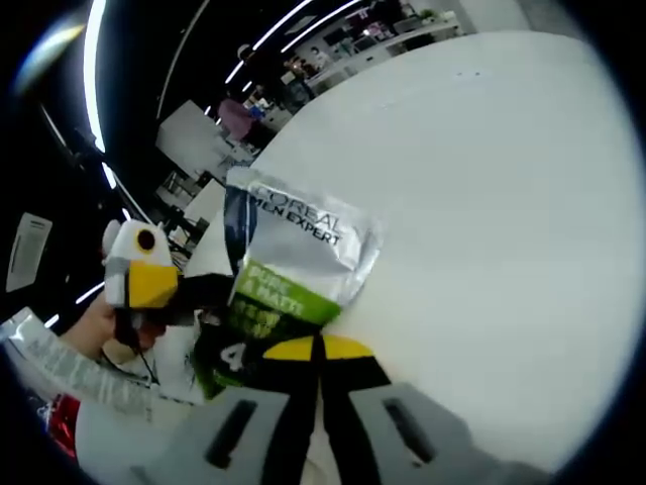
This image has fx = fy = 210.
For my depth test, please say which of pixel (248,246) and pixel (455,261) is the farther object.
Pixel (248,246).
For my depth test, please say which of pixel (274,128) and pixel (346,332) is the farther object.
Pixel (274,128).
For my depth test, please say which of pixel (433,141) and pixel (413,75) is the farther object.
Pixel (413,75).
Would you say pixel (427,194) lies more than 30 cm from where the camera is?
No.
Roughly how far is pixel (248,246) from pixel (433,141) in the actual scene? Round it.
18 cm.
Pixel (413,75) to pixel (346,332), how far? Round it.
46 cm.
